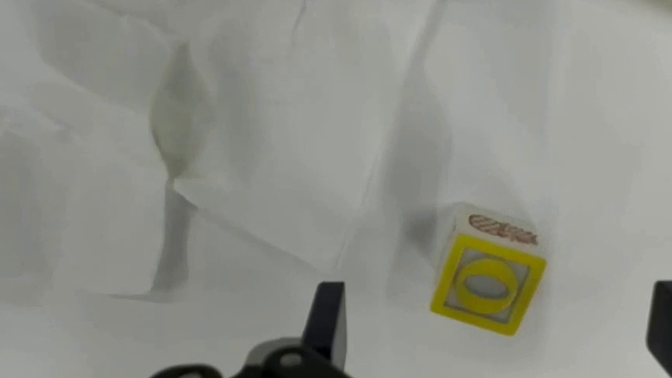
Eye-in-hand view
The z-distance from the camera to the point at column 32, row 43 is 19.5cm.
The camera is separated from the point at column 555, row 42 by 18.0cm.
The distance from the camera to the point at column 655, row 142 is 18.3cm.
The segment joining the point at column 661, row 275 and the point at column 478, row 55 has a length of 10.5cm.
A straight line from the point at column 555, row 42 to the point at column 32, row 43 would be 16.7cm long.
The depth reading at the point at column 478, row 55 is 18.5cm.
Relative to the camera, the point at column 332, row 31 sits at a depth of 18.7cm.
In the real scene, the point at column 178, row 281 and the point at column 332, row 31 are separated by 11.7cm, point to point.
